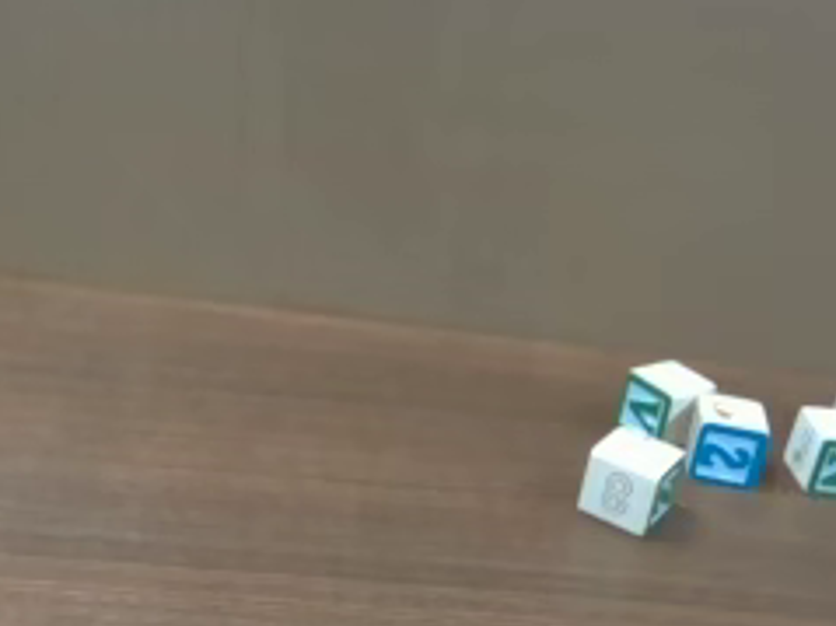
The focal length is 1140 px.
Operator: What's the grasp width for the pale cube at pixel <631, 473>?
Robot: 3.5 cm.
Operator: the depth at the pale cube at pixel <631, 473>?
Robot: 45.9 cm.
